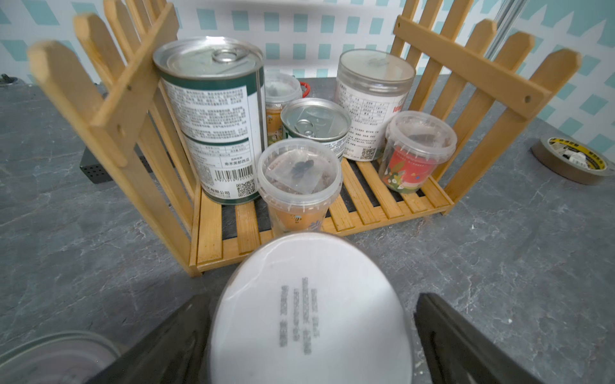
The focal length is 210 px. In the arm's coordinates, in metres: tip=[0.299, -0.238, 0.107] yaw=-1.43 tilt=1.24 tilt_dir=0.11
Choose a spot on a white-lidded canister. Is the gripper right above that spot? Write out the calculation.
White-lidded canister: at (306, 339)
Spot straight below the gripper: (310, 307)
Offset right in the picture ≈ -0.002 m
Offset up in the picture ≈ -0.011 m
Picture right, in the arm's axes = (cos(yaw), sin(yaw)) = (cos(-1.43), sin(-1.43)) = (0.140, -0.990)
Picture up, in the arm's axes = (-sin(yaw), cos(yaw)) = (0.990, 0.140)
Move = offset right * picture right + offset up * picture up = -0.002 * (0.140, -0.990) + (-0.011) * (0.990, 0.140) = (-0.011, 0.000) m
New position = tip + move = (0.299, -0.238) + (-0.011, 0.000) = (0.288, -0.238) m
Distance to move = sqrt((-0.011)^2 + 0.000^2) = 0.011 m
Lined up (within 0.02 m)? 0.011 < 0.02, so yes
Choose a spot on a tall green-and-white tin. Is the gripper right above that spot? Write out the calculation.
Tall green-and-white tin: at (213, 126)
Spot straight below the gripper: (310, 307)
Offset right in the picture ≈ -0.071 m
Offset up in the picture ≈ 0.105 m
Picture right, in the arm's axes = (cos(yaw), sin(yaw)) = (cos(-1.43), sin(-1.43)) = (0.140, -0.990)
Picture up, in the arm's axes = (-sin(yaw), cos(yaw)) = (0.990, 0.140)
Move = offset right * picture right + offset up * picture up = -0.071 * (0.140, -0.990) + 0.105 * (0.990, 0.140) = (0.094, 0.085) m
New position = tip + move = (0.299, -0.238) + (0.094, 0.085) = (0.393, -0.153) m
Distance to move = sqrt(0.094^2 + 0.085^2) = 0.127 m
Lined up (within 0.02 m)? 0.127 >= 0.02, so no
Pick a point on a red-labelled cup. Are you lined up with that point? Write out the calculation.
Red-labelled cup: at (419, 146)
Spot straight below the gripper: (310, 307)
Offset right in the picture ≈ 0.103 m
Offset up in the picture ≈ 0.135 m
Picture right, in the arm's axes = (cos(yaw), sin(yaw)) = (cos(-1.43), sin(-1.43)) = (0.140, -0.990)
Picture up, in the arm's axes = (-sin(yaw), cos(yaw)) = (0.990, 0.140)
Move = offset right * picture right + offset up * picture up = 0.103 * (0.140, -0.990) + 0.135 * (0.990, 0.140) = (0.148, -0.083) m
New position = tip + move = (0.299, -0.238) + (0.148, -0.083) = (0.447, -0.321) m
Distance to move = sqrt(0.148^2 + (-0.083)^2) = 0.170 m
Lined up (within 0.02 m)? 0.170 >= 0.02, so no
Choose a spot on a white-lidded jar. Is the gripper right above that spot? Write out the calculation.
White-lidded jar: at (372, 100)
Spot straight below the gripper: (310, 307)
Offset right in the picture ≈ 0.063 m
Offset up in the picture ≈ 0.184 m
Picture right, in the arm's axes = (cos(yaw), sin(yaw)) = (cos(-1.43), sin(-1.43)) = (0.140, -0.990)
Picture up, in the arm's axes = (-sin(yaw), cos(yaw)) = (0.990, 0.140)
Move = offset right * picture right + offset up * picture up = 0.063 * (0.140, -0.990) + 0.184 * (0.990, 0.140) = (0.191, -0.037) m
New position = tip + move = (0.299, -0.238) + (0.191, -0.037) = (0.490, -0.275) m
Distance to move = sqrt(0.191^2 + (-0.037)^2) = 0.195 m
Lined up (within 0.02 m)? 0.195 >= 0.02, so no
